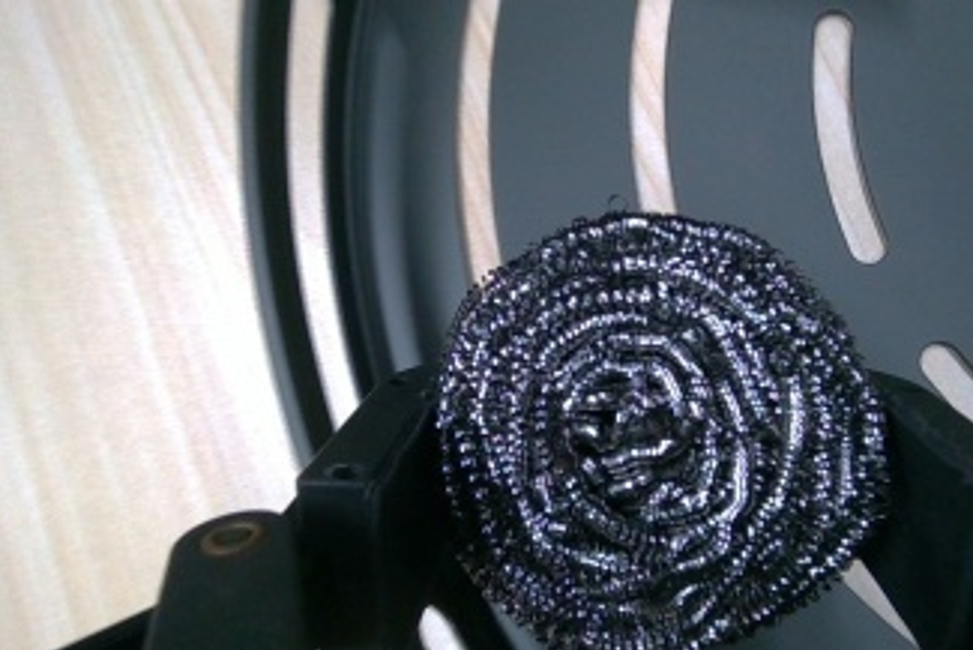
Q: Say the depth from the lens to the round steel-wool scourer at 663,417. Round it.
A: The round steel-wool scourer at 663,417 sits 0.06 m from the camera.
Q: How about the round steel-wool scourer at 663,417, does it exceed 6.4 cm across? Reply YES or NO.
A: NO
